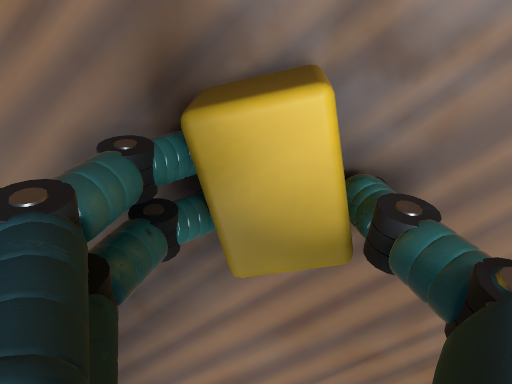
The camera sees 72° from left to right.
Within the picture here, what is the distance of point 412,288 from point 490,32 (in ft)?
0.264

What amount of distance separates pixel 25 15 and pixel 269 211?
99 mm

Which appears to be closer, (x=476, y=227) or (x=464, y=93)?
(x=464, y=93)

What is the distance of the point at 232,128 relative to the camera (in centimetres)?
9.2

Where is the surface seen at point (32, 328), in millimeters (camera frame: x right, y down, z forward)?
(-30, 18, 47)

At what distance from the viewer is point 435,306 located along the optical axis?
0.086m

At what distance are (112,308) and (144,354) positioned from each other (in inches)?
4.96

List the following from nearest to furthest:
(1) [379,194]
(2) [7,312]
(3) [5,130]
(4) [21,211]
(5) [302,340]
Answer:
1. (2) [7,312]
2. (4) [21,211]
3. (1) [379,194]
4. (3) [5,130]
5. (5) [302,340]

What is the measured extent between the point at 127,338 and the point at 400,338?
141mm

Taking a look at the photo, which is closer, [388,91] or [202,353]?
[388,91]

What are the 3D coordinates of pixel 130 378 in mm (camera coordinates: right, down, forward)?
(-73, 109, 204)

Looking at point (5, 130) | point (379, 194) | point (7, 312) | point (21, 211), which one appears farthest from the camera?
point (5, 130)

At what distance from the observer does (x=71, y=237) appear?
68 millimetres

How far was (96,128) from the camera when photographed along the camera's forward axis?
0.129 meters

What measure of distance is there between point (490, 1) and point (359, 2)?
0.123 ft

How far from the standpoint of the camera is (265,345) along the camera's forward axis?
0.597 ft

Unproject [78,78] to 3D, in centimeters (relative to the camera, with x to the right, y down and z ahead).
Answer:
(-6.1, -3.9, 12.0)

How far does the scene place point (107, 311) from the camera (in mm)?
83

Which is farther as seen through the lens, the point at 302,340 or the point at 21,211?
the point at 302,340

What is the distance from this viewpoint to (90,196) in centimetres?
8.2

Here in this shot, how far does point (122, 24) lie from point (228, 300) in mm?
123

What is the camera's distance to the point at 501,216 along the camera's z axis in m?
0.136

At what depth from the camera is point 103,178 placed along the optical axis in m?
0.087
